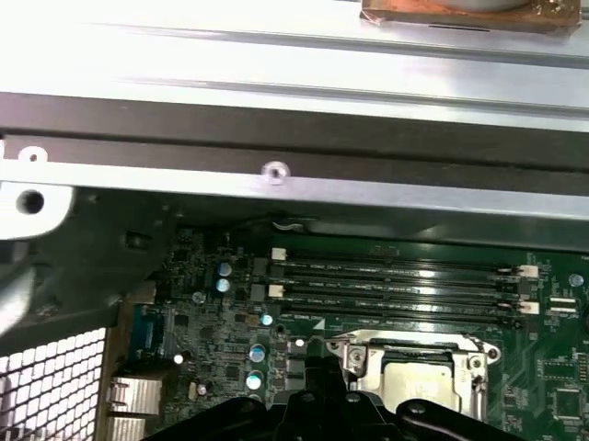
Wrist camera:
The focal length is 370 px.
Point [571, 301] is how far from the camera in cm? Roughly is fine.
Depth: 22cm.
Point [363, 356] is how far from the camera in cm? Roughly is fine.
Depth: 21cm.
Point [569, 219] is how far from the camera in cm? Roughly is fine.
Depth: 7cm.
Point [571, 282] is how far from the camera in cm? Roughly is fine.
Depth: 22cm.
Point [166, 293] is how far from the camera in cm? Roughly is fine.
Depth: 22cm.
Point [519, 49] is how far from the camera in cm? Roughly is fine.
Depth: 26cm.
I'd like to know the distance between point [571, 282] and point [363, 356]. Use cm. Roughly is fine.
Around 14cm, point to point.
